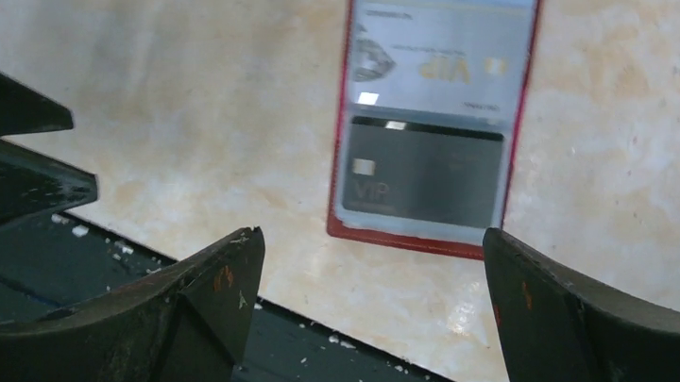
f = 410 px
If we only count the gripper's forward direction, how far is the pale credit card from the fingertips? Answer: Around 123mm.
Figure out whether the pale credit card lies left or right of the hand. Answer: Right.
